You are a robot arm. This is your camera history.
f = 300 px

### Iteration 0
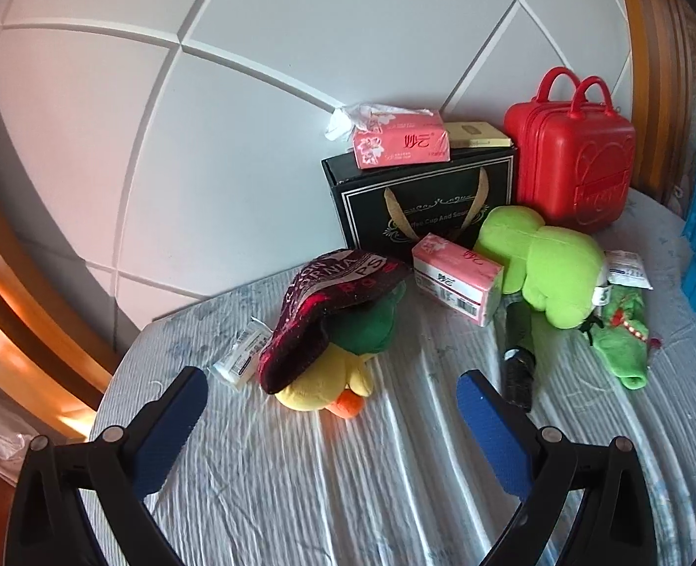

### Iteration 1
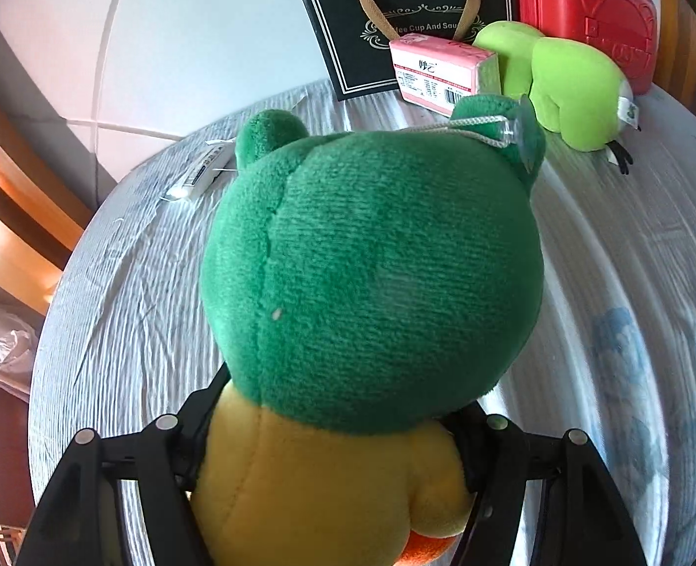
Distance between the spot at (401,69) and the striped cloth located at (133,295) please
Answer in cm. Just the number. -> 39.6
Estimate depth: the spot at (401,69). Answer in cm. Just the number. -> 27.8
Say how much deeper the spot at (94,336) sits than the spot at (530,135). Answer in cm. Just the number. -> 19.0
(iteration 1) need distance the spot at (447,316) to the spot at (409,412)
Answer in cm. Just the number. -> 2.6
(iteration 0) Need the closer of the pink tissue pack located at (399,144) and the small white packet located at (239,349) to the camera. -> pink tissue pack
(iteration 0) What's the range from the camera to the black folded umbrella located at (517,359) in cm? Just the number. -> 30.4
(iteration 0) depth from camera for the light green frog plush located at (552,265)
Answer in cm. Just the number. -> 31.3
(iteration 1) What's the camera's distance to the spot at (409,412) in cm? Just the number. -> 6.8
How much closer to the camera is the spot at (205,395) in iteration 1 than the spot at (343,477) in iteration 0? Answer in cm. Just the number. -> 20.0
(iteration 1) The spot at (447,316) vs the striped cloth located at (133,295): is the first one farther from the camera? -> no
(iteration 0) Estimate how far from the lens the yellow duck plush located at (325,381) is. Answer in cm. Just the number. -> 29.2
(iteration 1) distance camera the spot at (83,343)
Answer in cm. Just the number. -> 26.6
